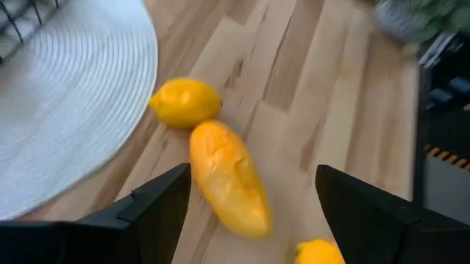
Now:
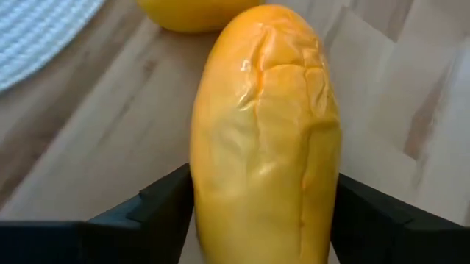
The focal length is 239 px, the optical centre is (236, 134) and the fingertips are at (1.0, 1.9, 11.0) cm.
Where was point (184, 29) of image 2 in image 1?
[177, 127]
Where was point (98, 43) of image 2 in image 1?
[141, 135]
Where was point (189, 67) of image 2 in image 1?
[182, 142]
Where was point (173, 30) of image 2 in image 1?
[173, 127]
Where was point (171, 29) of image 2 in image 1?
[172, 126]
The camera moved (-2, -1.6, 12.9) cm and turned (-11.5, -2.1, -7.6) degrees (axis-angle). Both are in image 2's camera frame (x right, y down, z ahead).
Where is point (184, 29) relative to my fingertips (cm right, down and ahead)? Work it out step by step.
Same point in image 1: (177, 127)
Lens distortion: small
Corrected for the turn = (177, 127) rotated by (11.5, 2.1, 7.6) degrees = (189, 71)
Parallax in y = 71 - 29 = 42 px
Pixels from centre = 71 - 134 = -63 px
Depth = (focal length * move down - pixels from centre * move ahead) / parallax = (239 * (-1.6) - (-63) * 12.9) / 42 = (-382.4 - (-812.7)) / 42 = 430.3 / 42 = 10.2 cm
Right of the camera = (x - centre x) * depth / focal length = (184 - 236) * 10.2 / 239 = -2.2 cm
Down from the camera = (y - centre y) * depth / focal length = (29 - 134) * 10.2 / 239 = -4.5 cm
Offset = (right, down, depth) - fingertips = (-2.2, -4.5, 10.2) - (1.0, 1.9, 11.0) = (-3.2, -6.4, -0.8) cm
Would the fingertips close on that exact spot? no
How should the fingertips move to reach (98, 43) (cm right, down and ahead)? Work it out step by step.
Same point in image 1: (141, 135)
Lens distortion: small
Corrected for the turn = (141, 135) rotated by (11.5, 2.1, 7.6) degrees = (153, 75)
Parallax in x = 153 - 98 = 55 px
Pixels from centre = 153 - 236 = -83 px
Depth = (focal length * move right - pixels from centre * move ahead) / parallax = (239 * (-2) - (-83) * 12.9) / 55 = (-478 - (-1070.7)) / 55 = 592.7 / 55 = 10.8 cm
Right of the camera = (x - centre x) * depth / focal length = (98 - 236) * 10.8 / 239 = -6.2 cm
Down from the camera = (y - centre y) * depth / focal length = (43 - 134) * 10.8 / 239 = -4.1 cm
Offset = (right, down, depth) - fingertips = (-6.2, -4.1, 10.8) - (1.0, 1.9, 11.0) = (-7.2, -6.0, -0.2) cm
Would the fingertips close on that exact spot? no
